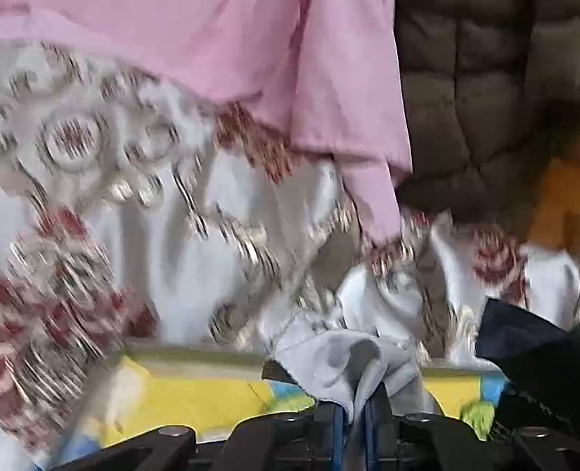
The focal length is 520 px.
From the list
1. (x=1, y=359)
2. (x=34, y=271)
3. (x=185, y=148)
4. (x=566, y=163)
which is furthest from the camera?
(x=566, y=163)

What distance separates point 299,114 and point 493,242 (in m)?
0.255

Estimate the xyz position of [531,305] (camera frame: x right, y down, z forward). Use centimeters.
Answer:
(21.0, 6.0, 42.4)

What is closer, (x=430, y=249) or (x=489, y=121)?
(x=430, y=249)

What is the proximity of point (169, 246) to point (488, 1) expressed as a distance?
467 mm

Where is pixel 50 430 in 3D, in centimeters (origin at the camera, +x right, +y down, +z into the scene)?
(-16.6, 12.7, 31.3)

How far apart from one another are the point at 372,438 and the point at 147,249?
311 millimetres

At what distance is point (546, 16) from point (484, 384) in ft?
1.313

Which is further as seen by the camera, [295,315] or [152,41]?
[152,41]

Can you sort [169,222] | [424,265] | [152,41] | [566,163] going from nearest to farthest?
[169,222], [424,265], [566,163], [152,41]

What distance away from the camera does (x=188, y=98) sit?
1.692ft

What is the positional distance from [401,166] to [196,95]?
9.45 inches

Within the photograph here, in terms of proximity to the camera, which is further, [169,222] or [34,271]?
[169,222]

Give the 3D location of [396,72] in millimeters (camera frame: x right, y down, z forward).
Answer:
(120, -189, 580)

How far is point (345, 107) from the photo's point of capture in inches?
22.07

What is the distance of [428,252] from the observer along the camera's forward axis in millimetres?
504

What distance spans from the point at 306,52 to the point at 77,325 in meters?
0.386

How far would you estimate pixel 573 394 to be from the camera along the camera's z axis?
161mm

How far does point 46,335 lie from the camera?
1.130 feet

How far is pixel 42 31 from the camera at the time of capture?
502 mm

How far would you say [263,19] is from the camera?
0.750 metres

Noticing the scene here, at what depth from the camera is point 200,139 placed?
454 mm

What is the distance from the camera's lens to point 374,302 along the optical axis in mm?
437
